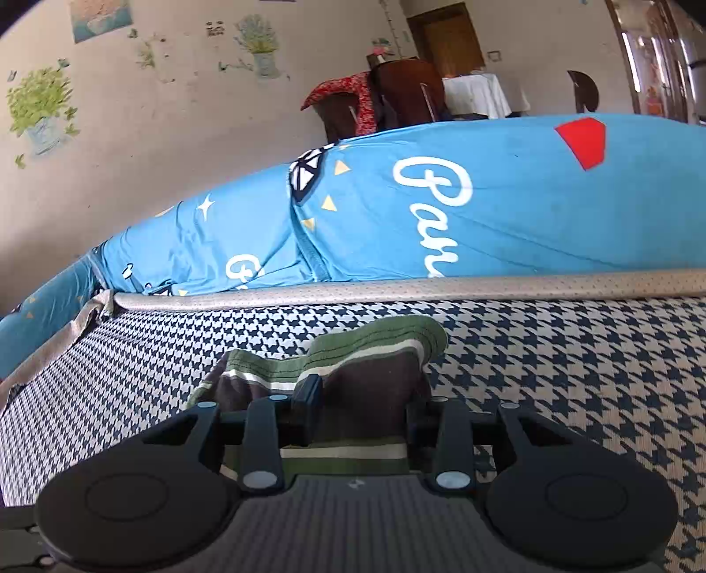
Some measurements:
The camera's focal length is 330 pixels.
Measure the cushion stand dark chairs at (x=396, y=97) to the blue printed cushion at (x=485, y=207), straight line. about 1214 millimetres
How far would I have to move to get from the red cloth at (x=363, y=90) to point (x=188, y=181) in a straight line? about 888 millimetres
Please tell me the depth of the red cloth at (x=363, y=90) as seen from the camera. about 1244 millimetres
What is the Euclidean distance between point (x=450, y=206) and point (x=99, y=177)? about 1385 millimetres
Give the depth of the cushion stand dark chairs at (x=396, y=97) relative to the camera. about 1213 millimetres
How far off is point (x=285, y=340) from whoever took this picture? about 347 millimetres
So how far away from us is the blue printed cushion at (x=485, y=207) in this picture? about 306 millimetres
